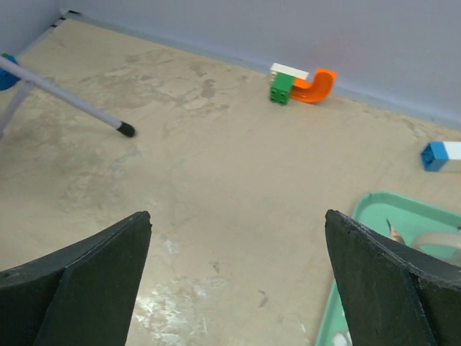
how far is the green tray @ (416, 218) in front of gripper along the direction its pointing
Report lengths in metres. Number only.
0.170
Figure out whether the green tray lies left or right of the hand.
right
